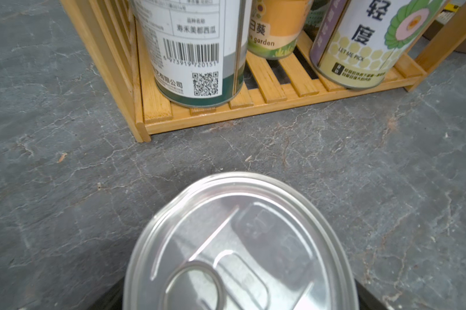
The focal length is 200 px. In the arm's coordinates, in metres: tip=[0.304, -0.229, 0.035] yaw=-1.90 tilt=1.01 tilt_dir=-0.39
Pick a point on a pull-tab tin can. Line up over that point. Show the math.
Pull-tab tin can: pixel (212, 302)
Spot straight below the gripper: (233, 278)
Offset right in the image ~ -0.010 m
Offset up in the image ~ -0.008 m
Image right, in the arm's axes = (cos(yaw), sin(yaw)) = (cos(-1.90), sin(-1.90)) = (-0.323, -0.946)
Image up, in the arm's axes = (-sin(yaw), cos(yaw)) = (0.946, -0.323)
Move = offset right * image right + offset up * image up = -0.010 * (-0.323, -0.946) + (-0.008) * (0.946, -0.323) = (-0.004, 0.012) m
New position = tip + move = (0.304, -0.229) + (-0.004, 0.012) = (0.300, -0.217) m
Distance to move = sqrt((-0.004)**2 + 0.012**2) = 0.013 m
Lined up already (within 0.02 m)? 0.013 < 0.02, so yes
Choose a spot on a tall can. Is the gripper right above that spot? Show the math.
Tall can: pixel (194, 33)
Spot straight below the gripper: (233, 278)
Offset right in the image ~ -0.025 m
Offset up in the image ~ 0.107 m
Image right, in the arm's axes = (cos(yaw), sin(yaw)) = (cos(-1.90), sin(-1.90)) = (-0.323, -0.946)
Image up, in the arm's axes = (-sin(yaw), cos(yaw)) = (0.946, -0.323)
Move = offset right * image right + offset up * image up = -0.025 * (-0.323, -0.946) + 0.107 * (0.946, -0.323) = (0.109, -0.011) m
New position = tip + move = (0.304, -0.229) + (0.109, -0.011) = (0.413, -0.240) m
Distance to move = sqrt(0.109**2 + (-0.011)**2) = 0.110 m
Lined up (within 0.02 m)? 0.110 >= 0.02, so no
